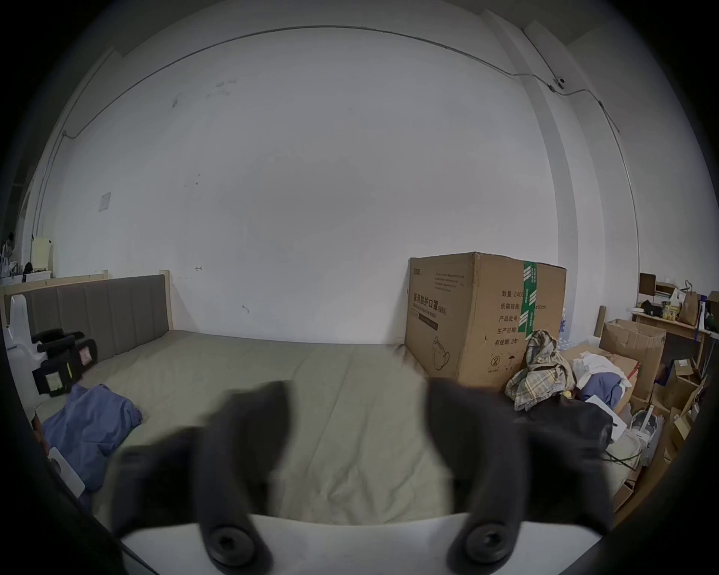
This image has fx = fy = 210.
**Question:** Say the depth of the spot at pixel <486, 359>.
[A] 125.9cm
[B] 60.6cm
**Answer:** [B] 60.6cm

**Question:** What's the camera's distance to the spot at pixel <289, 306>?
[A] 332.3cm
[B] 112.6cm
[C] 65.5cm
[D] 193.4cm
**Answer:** [B] 112.6cm

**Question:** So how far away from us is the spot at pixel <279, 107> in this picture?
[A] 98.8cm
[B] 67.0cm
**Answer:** [A] 98.8cm

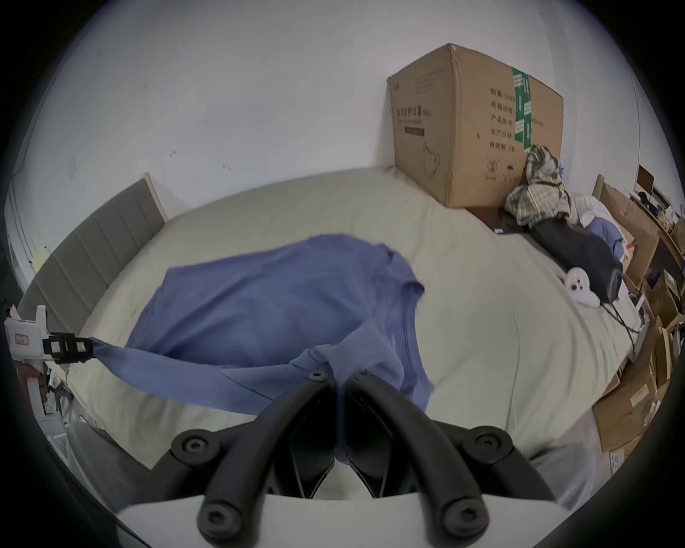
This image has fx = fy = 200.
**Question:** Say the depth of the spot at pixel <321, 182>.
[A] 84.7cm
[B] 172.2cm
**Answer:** [A] 84.7cm

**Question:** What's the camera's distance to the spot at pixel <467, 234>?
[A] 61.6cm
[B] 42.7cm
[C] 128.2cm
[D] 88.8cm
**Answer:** [B] 42.7cm

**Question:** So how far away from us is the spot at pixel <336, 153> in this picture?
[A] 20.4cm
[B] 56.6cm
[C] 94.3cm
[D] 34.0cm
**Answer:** [C] 94.3cm

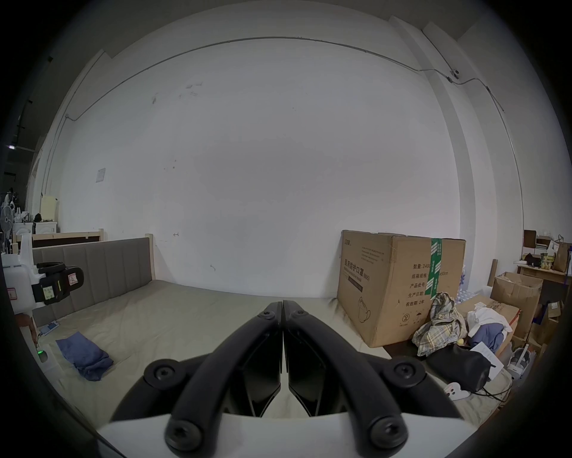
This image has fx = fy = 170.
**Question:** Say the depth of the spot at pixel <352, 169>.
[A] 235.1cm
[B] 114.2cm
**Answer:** [B] 114.2cm

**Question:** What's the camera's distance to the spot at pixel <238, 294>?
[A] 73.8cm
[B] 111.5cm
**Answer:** [B] 111.5cm

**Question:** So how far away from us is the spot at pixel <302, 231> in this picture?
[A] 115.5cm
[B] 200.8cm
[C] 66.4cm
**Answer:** [A] 115.5cm

